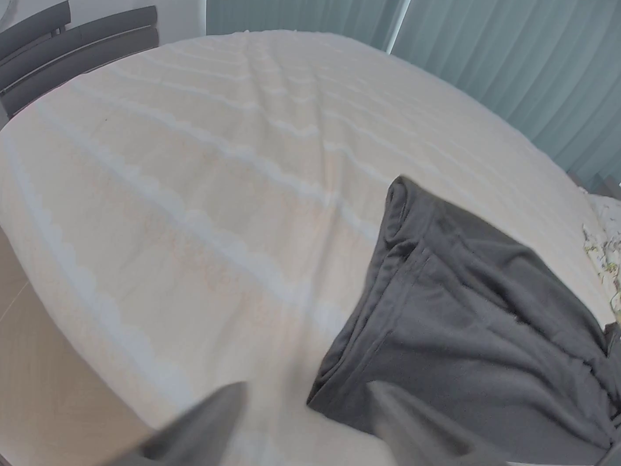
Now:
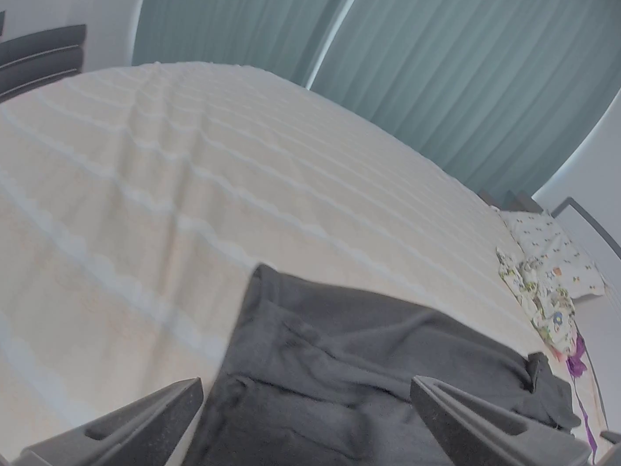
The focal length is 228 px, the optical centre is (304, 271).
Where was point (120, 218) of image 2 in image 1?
[274, 136]
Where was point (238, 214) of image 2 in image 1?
[368, 145]
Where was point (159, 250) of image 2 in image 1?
[314, 159]
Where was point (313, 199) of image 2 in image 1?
[423, 144]
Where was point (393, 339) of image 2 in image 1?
[501, 258]
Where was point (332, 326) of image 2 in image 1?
[456, 232]
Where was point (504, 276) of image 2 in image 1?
[589, 251]
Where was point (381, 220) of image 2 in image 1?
[481, 171]
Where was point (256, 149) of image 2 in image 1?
[366, 100]
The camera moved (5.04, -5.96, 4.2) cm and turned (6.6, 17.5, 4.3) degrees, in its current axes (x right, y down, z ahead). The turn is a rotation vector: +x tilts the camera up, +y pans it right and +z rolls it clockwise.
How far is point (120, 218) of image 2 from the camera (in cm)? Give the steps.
Match in image 1: (274, 136)
Lens distortion: too large to triangulate
Depth ≈ 15.1 cm
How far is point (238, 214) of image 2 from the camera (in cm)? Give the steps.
Match in image 1: (368, 145)
Lens distortion: too large to triangulate
Depth ≈ 20.8 cm
